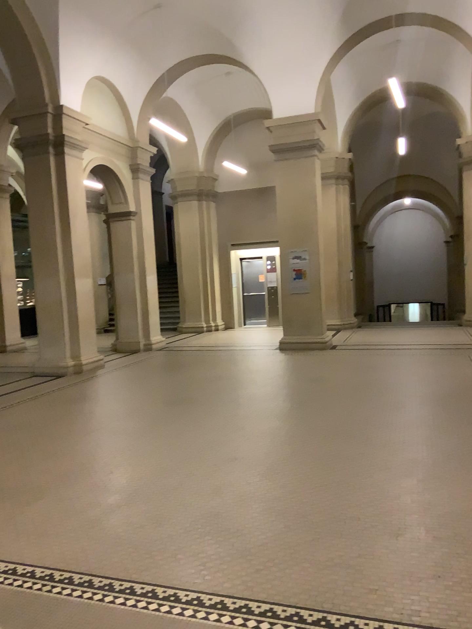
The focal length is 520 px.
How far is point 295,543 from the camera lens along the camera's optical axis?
302 cm

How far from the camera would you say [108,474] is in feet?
13.8

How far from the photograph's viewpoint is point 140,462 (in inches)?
175

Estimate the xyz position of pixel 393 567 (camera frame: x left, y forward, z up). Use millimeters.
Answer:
(-827, 2723, -1358)

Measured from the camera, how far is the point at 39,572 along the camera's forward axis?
2852 mm

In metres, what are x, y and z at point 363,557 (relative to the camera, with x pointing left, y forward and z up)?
(-0.70, 2.83, -1.36)

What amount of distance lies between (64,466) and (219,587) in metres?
2.27

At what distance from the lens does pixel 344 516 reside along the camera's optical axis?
331cm

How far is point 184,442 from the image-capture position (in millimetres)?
4902

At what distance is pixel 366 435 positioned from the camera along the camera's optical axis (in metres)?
4.83

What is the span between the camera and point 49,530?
3336 mm

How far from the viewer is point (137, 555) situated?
2.97 m

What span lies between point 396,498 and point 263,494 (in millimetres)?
908

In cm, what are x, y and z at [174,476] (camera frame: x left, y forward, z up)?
(48, 411, -133)
